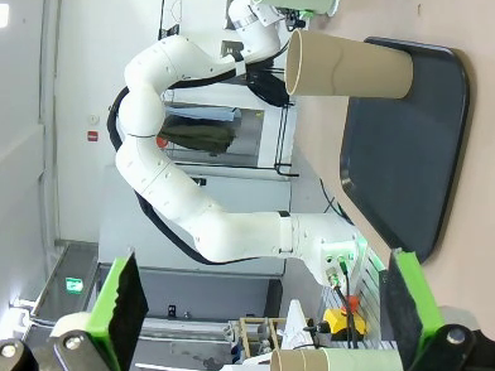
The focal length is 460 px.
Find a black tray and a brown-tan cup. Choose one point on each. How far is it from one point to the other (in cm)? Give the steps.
Black tray: at (399, 155), depth ≈ 60.1 cm
Brown-tan cup: at (326, 64), depth ≈ 54.6 cm
Difference in the image plane ≈ 15.7 cm
Depth difference = 60.1 − 54.6 = 5.5 cm
Straight-line distance = √(difference in the image plane² + depth difference²) = √(15.7² + 5.5²) = 16.6 cm
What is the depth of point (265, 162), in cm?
459.6
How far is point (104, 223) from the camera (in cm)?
446.3
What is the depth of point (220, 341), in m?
3.745
